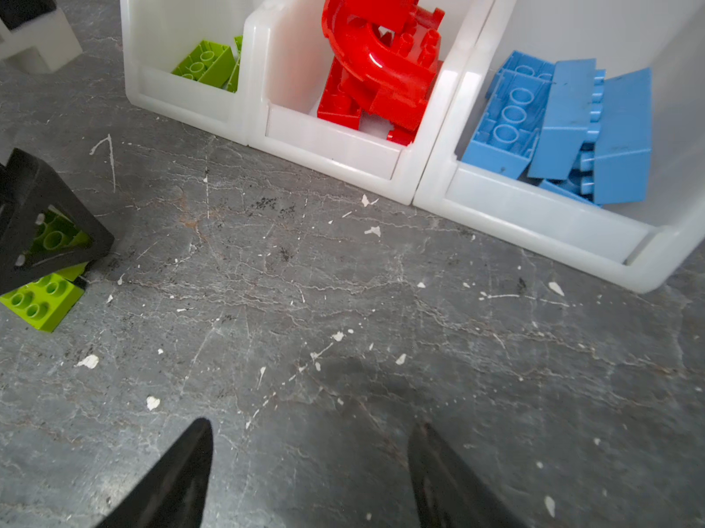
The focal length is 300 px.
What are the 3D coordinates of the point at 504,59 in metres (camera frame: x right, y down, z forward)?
(0.118, -0.152, 0.253)

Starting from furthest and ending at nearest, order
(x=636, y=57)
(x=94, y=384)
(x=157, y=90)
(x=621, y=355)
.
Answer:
(x=636, y=57)
(x=157, y=90)
(x=621, y=355)
(x=94, y=384)

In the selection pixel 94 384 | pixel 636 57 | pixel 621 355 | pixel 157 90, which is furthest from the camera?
pixel 636 57

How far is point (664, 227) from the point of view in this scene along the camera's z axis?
6.21 inches

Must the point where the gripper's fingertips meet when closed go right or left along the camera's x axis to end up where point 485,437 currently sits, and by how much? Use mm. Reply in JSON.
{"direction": "right", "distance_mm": 80}

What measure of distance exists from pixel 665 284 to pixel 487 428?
0.134 m

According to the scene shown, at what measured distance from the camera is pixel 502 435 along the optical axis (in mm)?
161

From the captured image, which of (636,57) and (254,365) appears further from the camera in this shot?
(636,57)

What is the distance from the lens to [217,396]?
16.0cm

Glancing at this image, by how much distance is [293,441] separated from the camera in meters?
0.154

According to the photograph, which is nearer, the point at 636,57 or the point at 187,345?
the point at 187,345

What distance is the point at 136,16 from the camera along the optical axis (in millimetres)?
200

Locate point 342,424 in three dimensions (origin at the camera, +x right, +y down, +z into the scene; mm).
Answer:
(-7, 80, 159)

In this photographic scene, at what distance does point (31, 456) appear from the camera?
0.142 m

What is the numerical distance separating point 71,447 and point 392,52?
286 millimetres

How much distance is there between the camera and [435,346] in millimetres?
178

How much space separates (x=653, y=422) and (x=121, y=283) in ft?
1.023

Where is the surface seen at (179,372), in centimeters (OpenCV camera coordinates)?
(-10.3, 6.1, 16.4)

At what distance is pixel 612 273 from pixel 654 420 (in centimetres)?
7.0

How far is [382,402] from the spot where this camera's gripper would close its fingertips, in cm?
7.9

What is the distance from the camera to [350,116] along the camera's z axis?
0.214 metres

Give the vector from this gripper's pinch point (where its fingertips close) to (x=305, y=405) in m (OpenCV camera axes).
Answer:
(-0.013, 0.023, 0.068)

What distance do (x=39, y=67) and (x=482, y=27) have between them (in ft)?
0.760

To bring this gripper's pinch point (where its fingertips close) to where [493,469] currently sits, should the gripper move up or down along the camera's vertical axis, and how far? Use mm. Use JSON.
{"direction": "down", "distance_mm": 43}

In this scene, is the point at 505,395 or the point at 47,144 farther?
the point at 47,144

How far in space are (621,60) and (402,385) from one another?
26.5cm

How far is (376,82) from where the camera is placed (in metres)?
0.178
